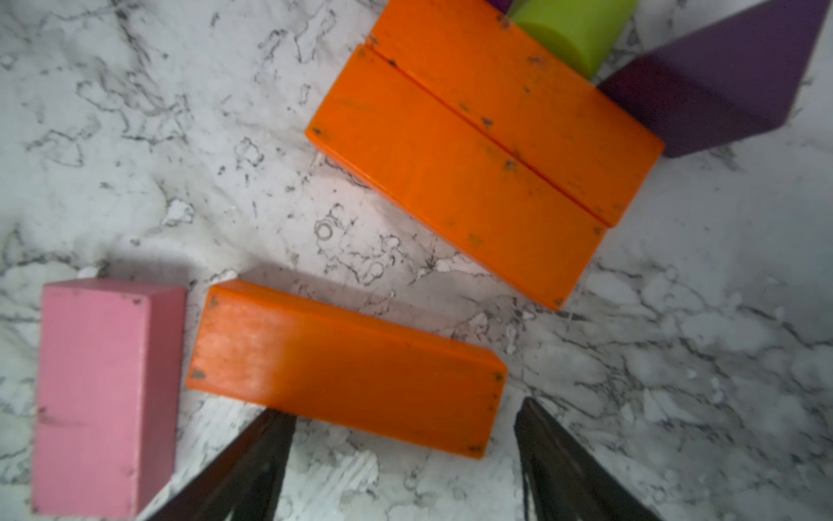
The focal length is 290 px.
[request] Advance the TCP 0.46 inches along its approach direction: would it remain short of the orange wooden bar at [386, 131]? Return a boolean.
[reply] true
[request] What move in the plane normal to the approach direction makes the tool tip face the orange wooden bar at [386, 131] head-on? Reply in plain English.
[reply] Centering the claw on the orange wooden bar at [386, 131] means moving it 0.3 inches left and 3.2 inches up.
